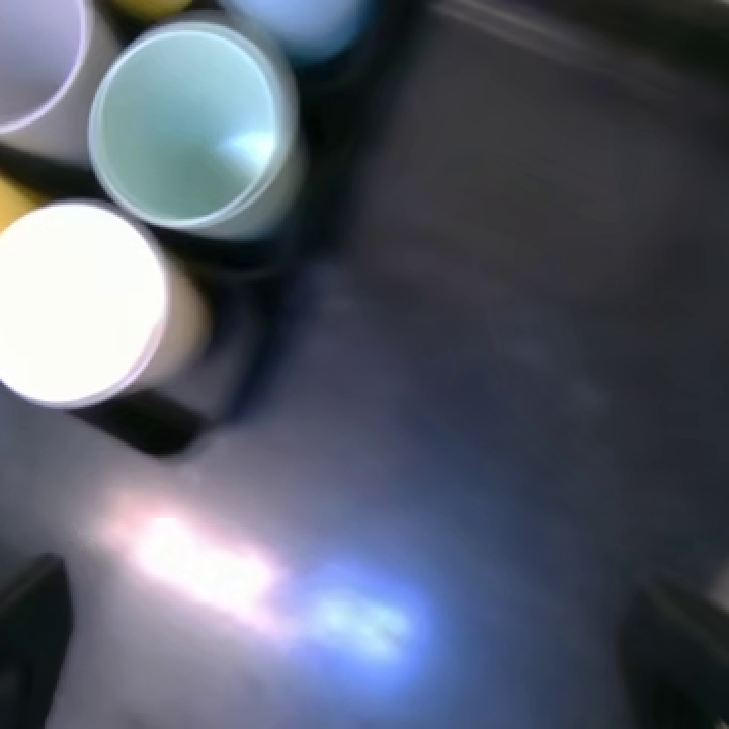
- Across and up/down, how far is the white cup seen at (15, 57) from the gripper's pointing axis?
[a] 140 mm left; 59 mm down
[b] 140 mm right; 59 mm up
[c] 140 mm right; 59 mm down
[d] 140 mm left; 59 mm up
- [d] 140 mm left; 59 mm up
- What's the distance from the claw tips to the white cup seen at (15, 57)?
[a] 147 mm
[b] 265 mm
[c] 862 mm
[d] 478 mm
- [b] 265 mm
